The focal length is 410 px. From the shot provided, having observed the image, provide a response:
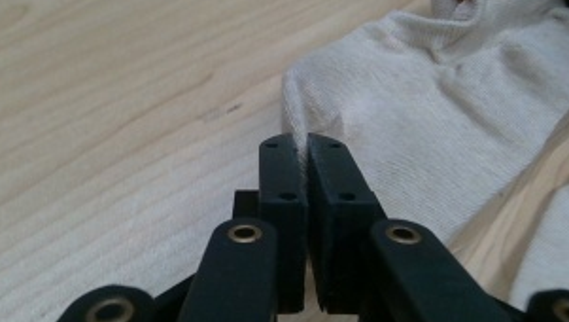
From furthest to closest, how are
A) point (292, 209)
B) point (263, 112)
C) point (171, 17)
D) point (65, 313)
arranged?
point (171, 17)
point (263, 112)
point (292, 209)
point (65, 313)

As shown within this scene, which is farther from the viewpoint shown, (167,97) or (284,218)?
(167,97)

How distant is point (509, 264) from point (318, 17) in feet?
0.439

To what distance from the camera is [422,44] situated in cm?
17.3

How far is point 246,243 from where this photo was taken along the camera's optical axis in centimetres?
7.0

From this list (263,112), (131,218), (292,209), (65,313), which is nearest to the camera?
(65,313)

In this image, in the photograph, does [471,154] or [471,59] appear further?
[471,59]

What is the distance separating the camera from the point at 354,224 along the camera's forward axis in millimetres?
79

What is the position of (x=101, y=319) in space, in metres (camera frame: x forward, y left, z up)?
(0.057, 0.026, -0.022)

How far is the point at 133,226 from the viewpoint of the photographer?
13.5cm

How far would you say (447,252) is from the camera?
6.9cm

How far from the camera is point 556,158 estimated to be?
6.44 inches

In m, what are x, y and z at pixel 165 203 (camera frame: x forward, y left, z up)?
(0.141, 0.041, -0.015)

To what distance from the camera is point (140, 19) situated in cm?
19.2

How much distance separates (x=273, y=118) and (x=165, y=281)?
0.243ft

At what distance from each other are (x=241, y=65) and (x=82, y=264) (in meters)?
0.102

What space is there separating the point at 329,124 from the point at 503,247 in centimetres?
7.1

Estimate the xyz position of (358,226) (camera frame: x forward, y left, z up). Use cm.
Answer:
(7.9, -1.4, -1.2)

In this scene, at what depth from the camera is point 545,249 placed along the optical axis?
135 millimetres

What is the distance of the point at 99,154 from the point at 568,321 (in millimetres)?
143

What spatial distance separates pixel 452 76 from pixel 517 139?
34mm

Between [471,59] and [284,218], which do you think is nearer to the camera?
[284,218]

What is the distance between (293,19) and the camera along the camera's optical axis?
0.653ft
